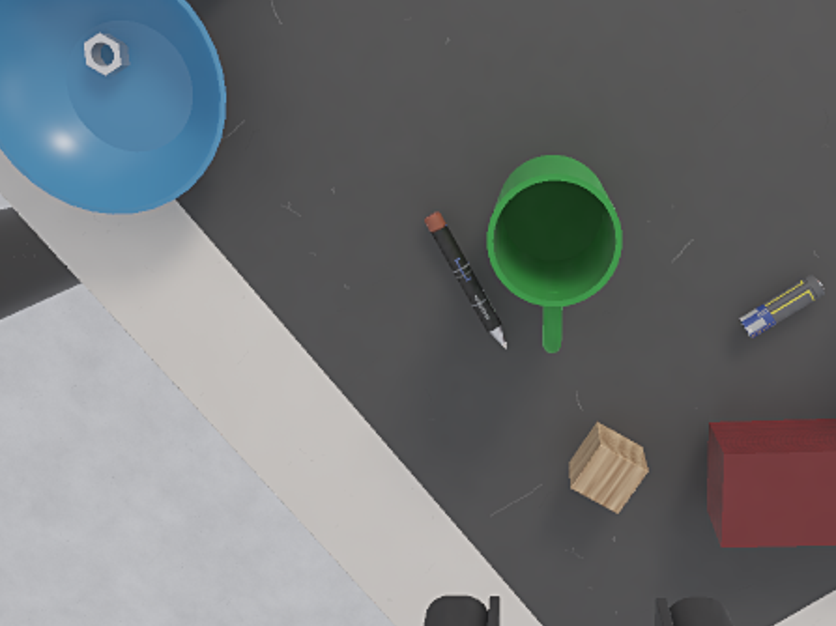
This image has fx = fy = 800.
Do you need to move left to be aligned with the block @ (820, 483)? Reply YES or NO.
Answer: NO
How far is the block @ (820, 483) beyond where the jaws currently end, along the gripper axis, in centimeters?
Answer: Around 29.7 cm to go.
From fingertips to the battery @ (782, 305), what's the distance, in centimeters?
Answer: Looks like 35.7 cm.
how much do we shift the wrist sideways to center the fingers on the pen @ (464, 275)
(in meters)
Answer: My estimate is 0.048 m to the left.
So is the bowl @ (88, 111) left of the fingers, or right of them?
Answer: From what I can see, left.
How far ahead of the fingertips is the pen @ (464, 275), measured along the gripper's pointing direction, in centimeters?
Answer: Around 33.3 cm forward.
